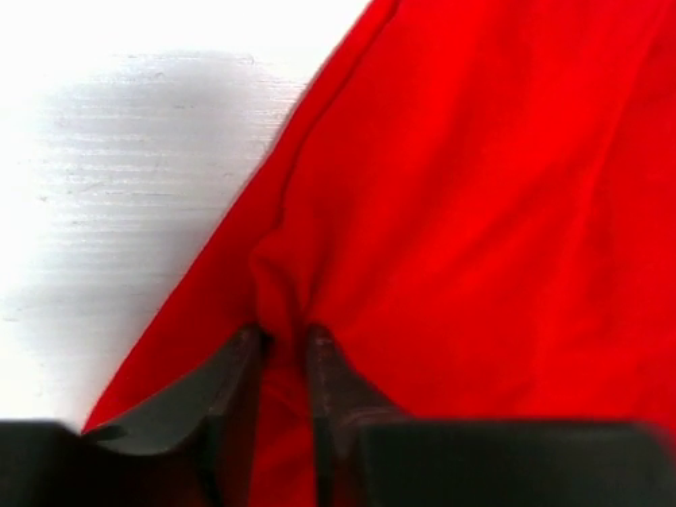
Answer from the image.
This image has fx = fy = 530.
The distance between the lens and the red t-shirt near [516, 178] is 6in.
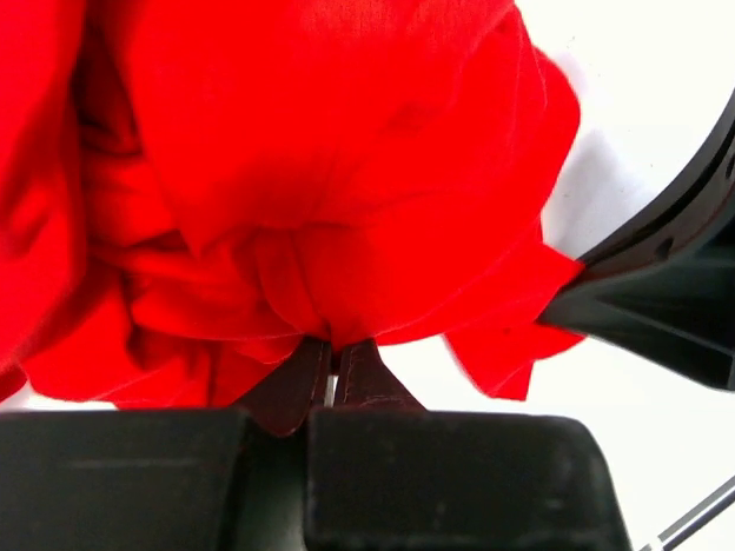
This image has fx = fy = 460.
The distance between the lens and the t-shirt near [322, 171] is 5in.
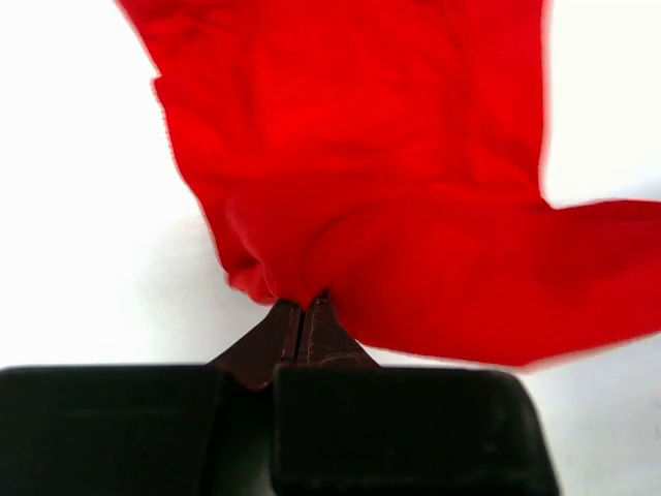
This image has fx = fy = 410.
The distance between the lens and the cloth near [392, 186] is 11in.
